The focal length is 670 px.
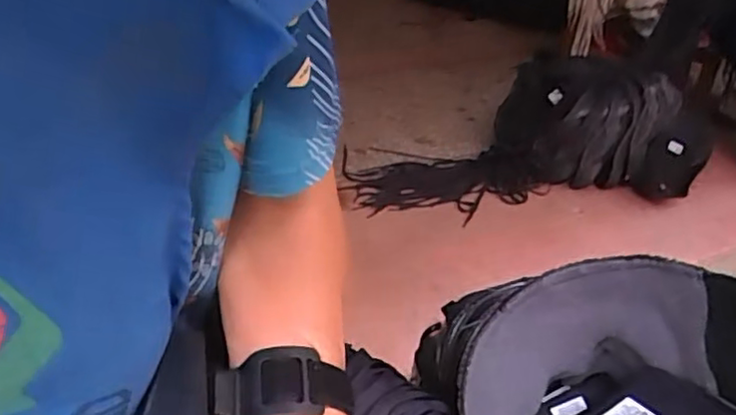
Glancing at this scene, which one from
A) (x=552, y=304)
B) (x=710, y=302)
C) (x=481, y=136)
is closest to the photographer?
(x=710, y=302)

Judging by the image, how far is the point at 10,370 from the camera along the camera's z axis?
0.23m

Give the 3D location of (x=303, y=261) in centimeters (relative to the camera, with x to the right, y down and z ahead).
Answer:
(-3.3, 2.8, 34.4)

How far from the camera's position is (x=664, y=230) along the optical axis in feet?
4.27

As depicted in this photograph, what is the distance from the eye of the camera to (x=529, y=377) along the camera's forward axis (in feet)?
1.44

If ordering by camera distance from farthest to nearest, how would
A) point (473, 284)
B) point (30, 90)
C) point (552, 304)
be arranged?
point (473, 284) → point (552, 304) → point (30, 90)

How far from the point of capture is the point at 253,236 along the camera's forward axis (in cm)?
35.2

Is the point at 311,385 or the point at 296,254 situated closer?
the point at 311,385

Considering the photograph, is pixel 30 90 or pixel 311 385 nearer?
pixel 30 90

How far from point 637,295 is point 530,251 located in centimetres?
81.5

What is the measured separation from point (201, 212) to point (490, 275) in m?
0.89

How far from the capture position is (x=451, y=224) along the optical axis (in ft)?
4.18

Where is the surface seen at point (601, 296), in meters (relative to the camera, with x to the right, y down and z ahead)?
(0.153, 0.058, 0.434)

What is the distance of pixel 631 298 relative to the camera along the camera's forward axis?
0.42 m

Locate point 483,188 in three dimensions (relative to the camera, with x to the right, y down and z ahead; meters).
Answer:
(0.243, -0.041, 1.401)

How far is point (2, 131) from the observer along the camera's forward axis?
20.9cm

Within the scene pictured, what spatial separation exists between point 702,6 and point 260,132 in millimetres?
1617

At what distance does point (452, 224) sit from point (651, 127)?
0.49m

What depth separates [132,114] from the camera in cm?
25.2

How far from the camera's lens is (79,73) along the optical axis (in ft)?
0.75

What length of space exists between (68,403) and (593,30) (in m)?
1.86

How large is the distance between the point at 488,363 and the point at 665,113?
3.799ft

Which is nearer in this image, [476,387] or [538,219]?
[476,387]
